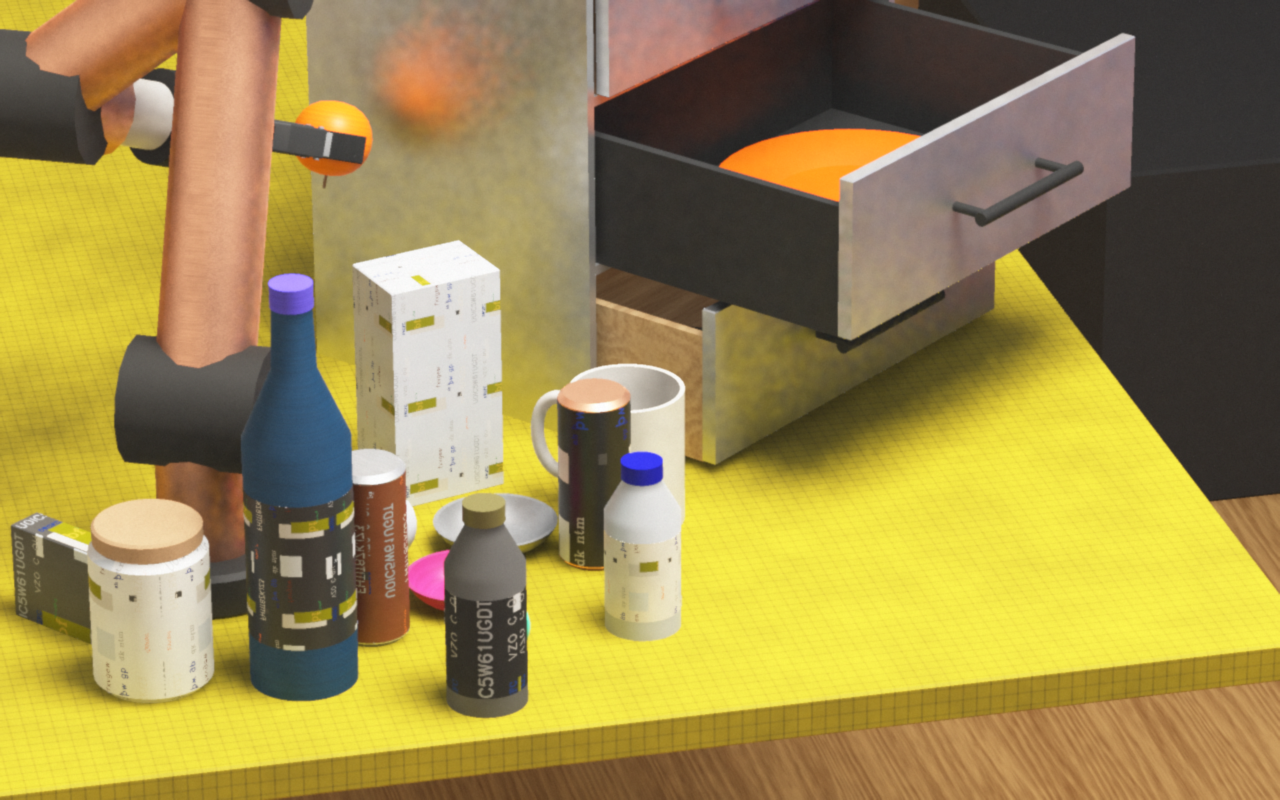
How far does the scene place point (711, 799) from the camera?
17.678 ft

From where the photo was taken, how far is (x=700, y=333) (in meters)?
4.12

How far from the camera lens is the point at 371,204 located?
4269 mm

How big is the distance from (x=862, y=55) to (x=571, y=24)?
39.5cm

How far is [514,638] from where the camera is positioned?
3786mm

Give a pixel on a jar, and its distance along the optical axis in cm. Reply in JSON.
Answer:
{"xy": [150, 601], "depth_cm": 378.7}

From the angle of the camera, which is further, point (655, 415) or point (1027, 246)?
point (1027, 246)

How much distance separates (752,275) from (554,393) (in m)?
0.17

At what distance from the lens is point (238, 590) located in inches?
154.85

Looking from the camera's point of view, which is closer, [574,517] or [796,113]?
[574,517]

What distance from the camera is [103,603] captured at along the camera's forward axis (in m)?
3.80

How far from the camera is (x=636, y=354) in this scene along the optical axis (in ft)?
13.66

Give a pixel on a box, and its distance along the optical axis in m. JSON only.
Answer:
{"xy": [431, 368], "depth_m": 4.070}

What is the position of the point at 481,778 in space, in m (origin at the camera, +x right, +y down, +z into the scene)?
(-0.156, 0.373, 5.430)

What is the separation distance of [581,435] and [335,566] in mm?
252

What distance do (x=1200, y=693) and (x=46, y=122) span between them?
1.99 m

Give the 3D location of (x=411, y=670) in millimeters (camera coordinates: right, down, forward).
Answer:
(-161, 190, 3869)

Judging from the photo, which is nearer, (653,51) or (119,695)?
(119,695)

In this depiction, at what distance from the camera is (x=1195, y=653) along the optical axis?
3.88 meters
